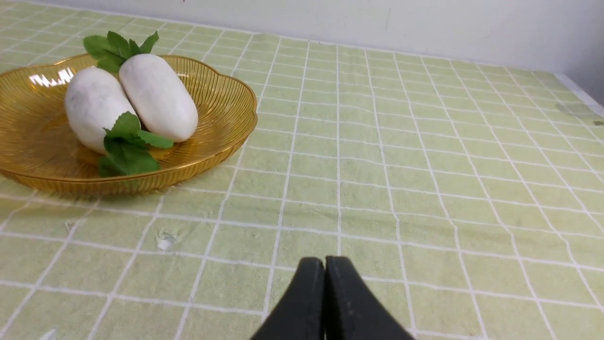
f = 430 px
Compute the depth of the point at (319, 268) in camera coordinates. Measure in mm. 106 mm.
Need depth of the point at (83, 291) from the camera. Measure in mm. 270 mm.
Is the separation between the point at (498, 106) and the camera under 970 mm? Yes.
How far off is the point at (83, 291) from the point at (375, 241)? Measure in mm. 208 mm.
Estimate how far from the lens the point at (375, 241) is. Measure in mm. 342 mm.
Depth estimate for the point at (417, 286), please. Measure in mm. 309 mm.
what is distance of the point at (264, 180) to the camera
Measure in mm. 390 mm.
